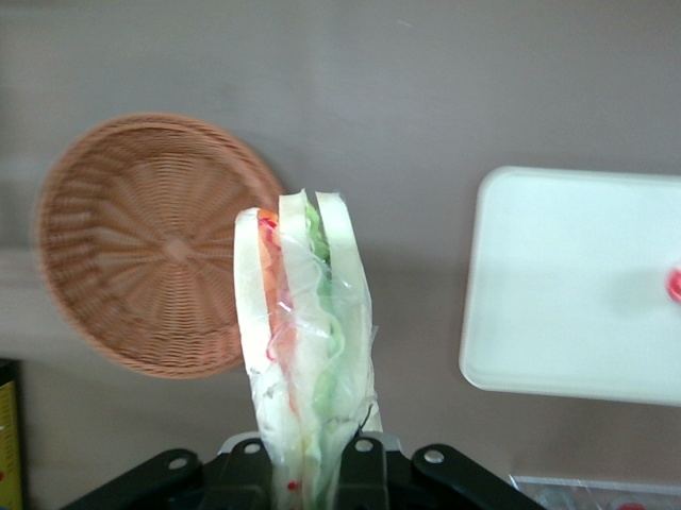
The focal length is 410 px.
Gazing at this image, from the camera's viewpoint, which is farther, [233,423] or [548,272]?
[233,423]

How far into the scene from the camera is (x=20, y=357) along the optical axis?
0.542m

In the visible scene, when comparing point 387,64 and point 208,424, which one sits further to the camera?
point 208,424

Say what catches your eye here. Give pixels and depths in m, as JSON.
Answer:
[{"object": "basket", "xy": [138, 244], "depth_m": 0.491}, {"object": "sandwich", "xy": [303, 319], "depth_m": 0.141}, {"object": "tray", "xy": [575, 287], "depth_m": 0.483}]

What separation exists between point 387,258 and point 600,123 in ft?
0.911

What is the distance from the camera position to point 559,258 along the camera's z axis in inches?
18.82

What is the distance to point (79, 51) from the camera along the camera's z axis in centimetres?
46.9

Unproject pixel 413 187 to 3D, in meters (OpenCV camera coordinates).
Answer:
(0.080, -0.085, 0.475)

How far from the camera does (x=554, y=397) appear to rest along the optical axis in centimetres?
51.2

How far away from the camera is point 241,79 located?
1.523 feet

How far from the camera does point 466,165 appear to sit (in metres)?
0.468

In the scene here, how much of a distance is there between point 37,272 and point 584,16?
704mm

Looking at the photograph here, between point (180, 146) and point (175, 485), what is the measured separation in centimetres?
42.4

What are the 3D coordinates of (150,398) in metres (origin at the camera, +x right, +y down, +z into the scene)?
(-0.256, 0.182, 0.543)

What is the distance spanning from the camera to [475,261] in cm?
48.3

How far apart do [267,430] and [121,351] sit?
16.96 inches

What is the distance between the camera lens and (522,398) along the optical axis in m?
0.514

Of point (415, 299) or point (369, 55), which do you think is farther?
point (415, 299)
